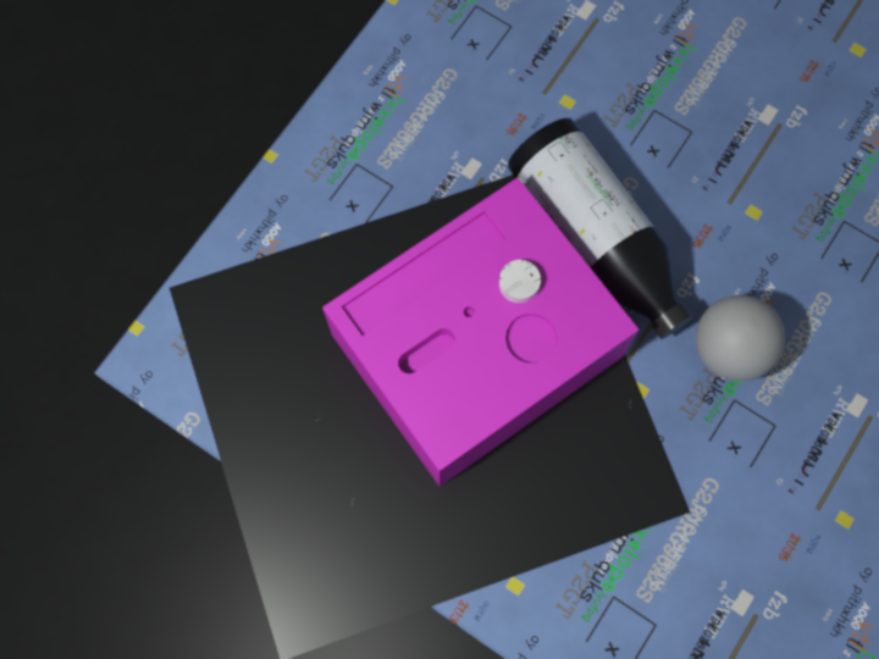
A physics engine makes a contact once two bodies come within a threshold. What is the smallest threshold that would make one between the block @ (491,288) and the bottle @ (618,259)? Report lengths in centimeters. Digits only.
0.8
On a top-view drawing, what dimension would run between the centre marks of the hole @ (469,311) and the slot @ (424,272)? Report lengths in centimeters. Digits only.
4.5
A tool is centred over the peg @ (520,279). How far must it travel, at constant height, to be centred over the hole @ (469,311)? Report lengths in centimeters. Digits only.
4.3
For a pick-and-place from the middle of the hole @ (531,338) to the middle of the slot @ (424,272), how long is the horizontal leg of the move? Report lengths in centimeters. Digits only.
9.4
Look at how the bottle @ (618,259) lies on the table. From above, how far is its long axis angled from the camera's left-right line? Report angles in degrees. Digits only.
57
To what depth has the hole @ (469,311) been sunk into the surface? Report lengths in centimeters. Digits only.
0.8
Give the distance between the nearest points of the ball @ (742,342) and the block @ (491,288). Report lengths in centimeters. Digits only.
5.2
